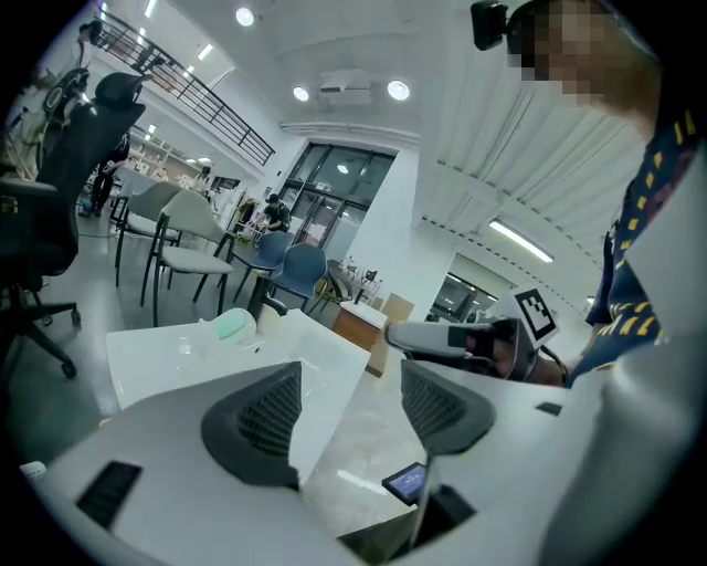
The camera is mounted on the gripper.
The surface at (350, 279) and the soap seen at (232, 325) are 3.18 m apart.
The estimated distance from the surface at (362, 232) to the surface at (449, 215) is 2.01 m.
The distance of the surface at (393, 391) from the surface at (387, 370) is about 0.45 m.
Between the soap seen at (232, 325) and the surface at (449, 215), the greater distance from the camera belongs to the surface at (449, 215).
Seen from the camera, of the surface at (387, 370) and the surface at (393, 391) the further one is the surface at (387, 370).
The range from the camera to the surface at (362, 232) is 4.04 m.
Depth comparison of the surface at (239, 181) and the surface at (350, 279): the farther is the surface at (239, 181).
